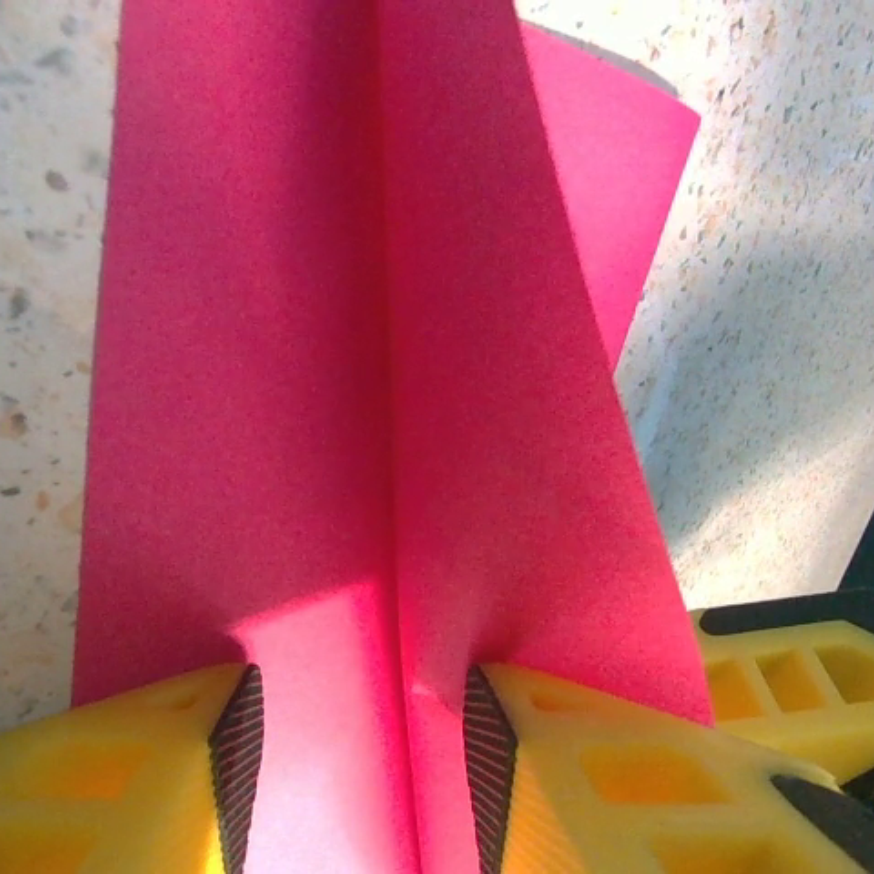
distance camera to the paper at (x=361, y=454)	8.9 cm
vertical aim offset for the paper at (x=361, y=454), gripper frame	Up 3.0 cm
